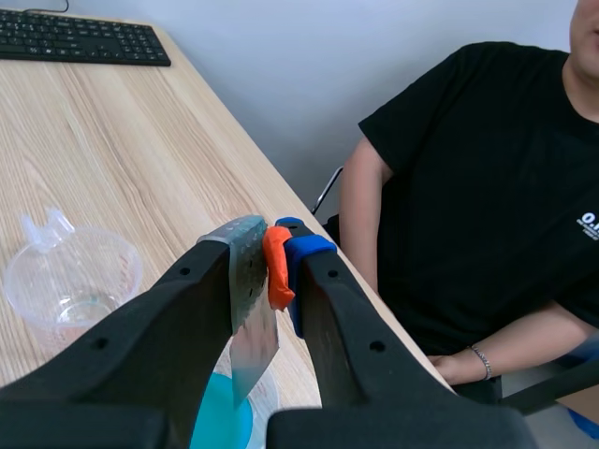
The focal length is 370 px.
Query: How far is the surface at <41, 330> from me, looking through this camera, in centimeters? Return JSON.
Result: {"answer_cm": 32.7}
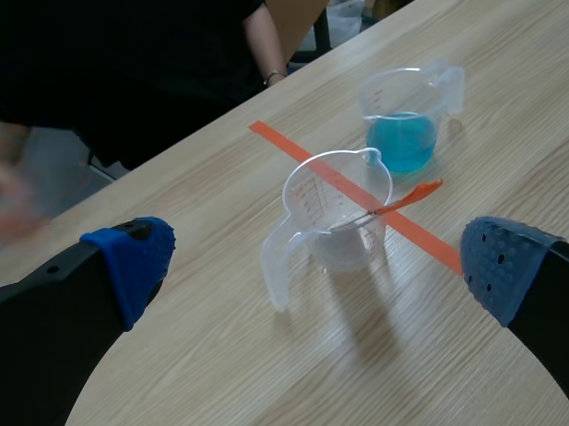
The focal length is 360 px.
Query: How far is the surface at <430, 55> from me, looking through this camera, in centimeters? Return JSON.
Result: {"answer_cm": 55.5}
